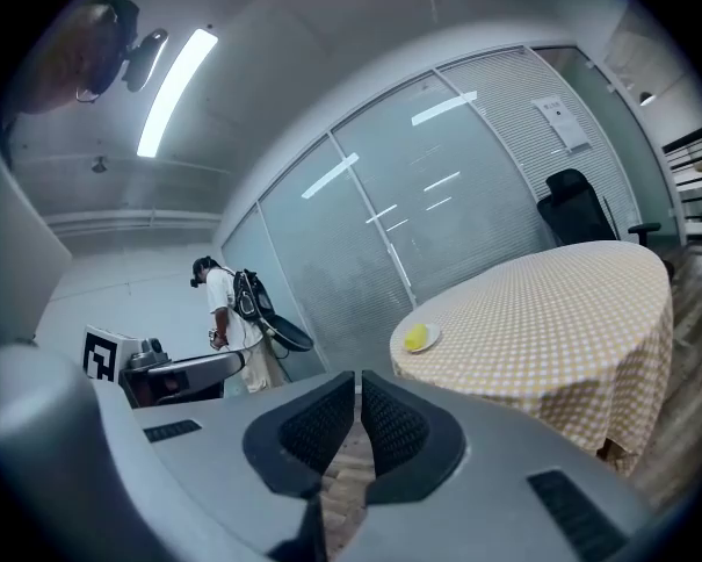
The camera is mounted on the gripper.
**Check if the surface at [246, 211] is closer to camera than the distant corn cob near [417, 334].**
No.

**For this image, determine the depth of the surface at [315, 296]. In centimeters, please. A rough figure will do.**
162 centimeters.

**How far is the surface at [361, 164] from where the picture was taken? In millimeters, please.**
1242 millimeters.

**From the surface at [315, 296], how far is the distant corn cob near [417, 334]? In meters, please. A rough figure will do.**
1.26 meters.

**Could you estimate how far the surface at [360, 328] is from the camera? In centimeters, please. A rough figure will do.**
146 centimeters.

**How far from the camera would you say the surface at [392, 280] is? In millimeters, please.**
1283 millimeters.

